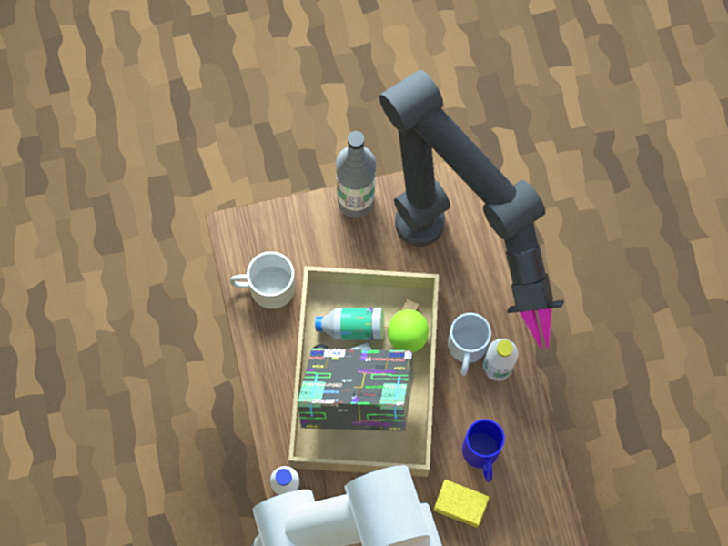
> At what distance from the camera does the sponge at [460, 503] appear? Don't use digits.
two hundred fifty-six centimetres
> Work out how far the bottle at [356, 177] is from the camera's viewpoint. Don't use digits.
two hundred sixty centimetres
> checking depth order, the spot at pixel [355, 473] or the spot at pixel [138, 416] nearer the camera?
the spot at pixel [355, 473]
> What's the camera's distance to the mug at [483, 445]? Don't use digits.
two hundred sixty-three centimetres
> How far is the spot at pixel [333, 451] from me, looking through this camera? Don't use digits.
two hundred sixty-two centimetres
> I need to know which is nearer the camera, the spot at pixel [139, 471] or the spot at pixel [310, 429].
the spot at pixel [310, 429]
